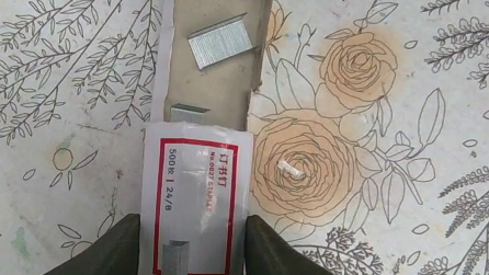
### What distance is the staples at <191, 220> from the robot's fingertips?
Distance from the claw tips to the staples at <191, 220> is estimated at 0.019 m.

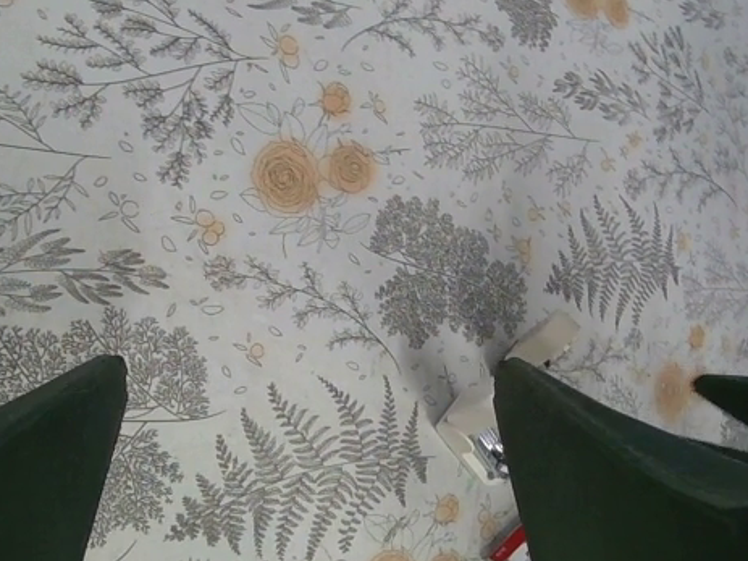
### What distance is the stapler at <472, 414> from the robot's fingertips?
Distance from the claw tips to the stapler at <472, 414> is estimated at 0.223 m.

